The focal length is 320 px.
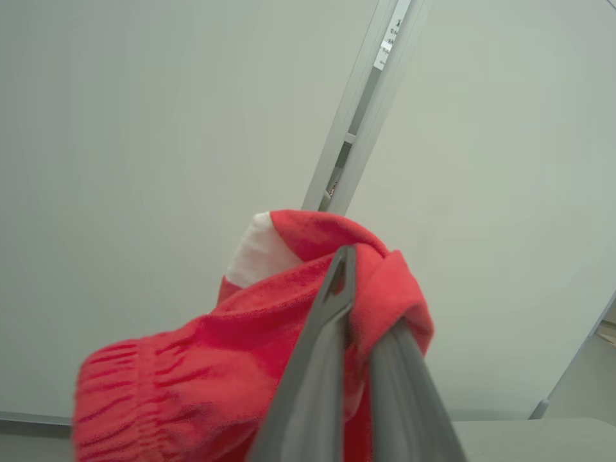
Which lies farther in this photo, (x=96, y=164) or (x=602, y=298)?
(x=602, y=298)

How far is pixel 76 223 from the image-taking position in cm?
52.9

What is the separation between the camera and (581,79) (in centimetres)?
60.2

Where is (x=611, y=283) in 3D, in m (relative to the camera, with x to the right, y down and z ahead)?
(0.923, 0.162, 0.840)

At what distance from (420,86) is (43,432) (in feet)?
3.231

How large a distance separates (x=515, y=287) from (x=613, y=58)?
0.576 metres

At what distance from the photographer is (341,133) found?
54.7 cm

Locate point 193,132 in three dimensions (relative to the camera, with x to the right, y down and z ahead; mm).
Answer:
(-177, -153, 510)

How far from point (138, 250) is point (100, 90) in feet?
0.818

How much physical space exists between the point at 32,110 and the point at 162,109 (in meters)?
0.170

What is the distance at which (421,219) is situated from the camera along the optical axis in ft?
2.104

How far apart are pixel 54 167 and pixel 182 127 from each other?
0.637ft

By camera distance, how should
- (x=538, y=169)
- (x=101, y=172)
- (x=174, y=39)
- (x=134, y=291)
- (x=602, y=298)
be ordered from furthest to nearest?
(x=602, y=298) > (x=538, y=169) > (x=134, y=291) > (x=101, y=172) > (x=174, y=39)

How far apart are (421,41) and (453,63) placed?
0.249 ft

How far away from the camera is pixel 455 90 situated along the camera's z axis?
55.7 cm

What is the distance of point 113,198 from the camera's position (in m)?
0.528

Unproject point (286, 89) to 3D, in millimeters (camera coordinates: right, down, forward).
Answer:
(-34, -224, 505)

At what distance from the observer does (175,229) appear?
1.842ft

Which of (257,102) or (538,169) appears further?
(538,169)

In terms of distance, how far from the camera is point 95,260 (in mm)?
553

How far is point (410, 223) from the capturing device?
640 millimetres

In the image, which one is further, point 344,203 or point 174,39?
point 344,203

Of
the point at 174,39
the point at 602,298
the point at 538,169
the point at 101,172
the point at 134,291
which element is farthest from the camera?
the point at 602,298
